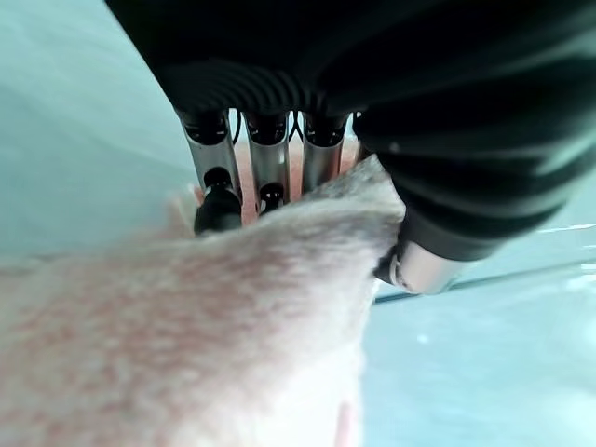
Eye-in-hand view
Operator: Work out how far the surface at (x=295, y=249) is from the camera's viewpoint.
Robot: Approximately 109 millimetres.
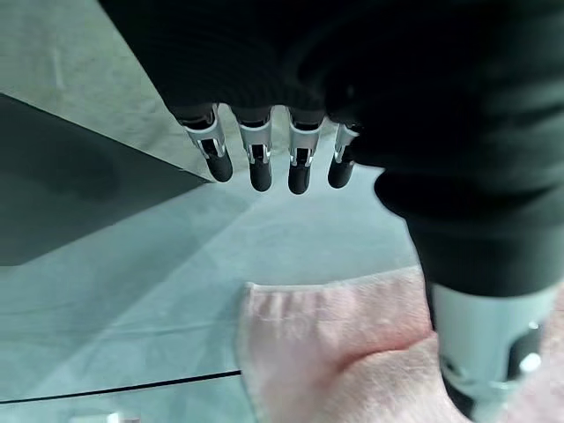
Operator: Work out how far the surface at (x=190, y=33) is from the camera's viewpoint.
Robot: Approximately 63 millimetres.
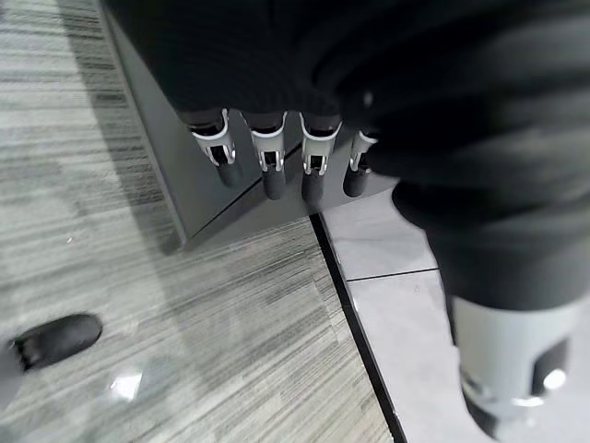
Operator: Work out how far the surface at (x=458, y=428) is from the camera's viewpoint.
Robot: Approximately 732 millimetres.
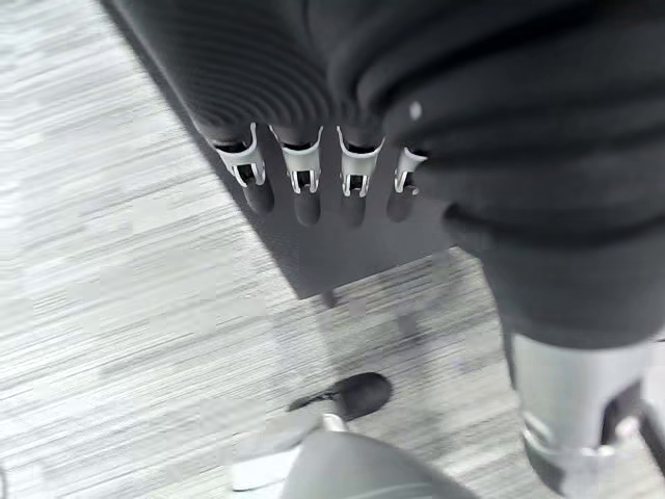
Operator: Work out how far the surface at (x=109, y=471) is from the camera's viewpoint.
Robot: Approximately 563 millimetres.
